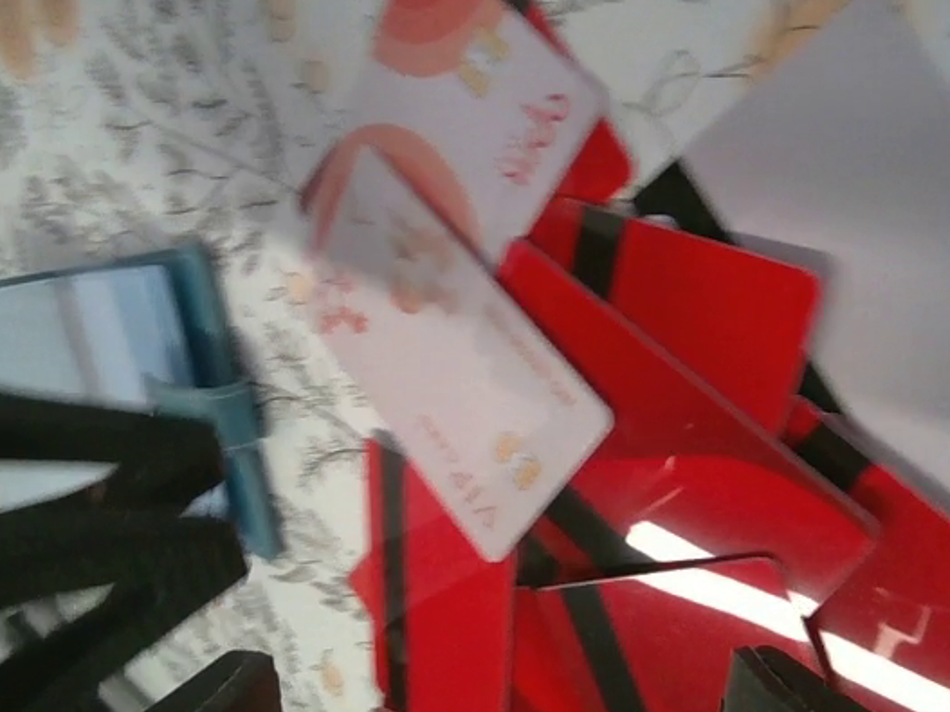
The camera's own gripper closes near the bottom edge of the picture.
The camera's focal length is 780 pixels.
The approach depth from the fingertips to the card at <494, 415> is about 7.9 centimeters.
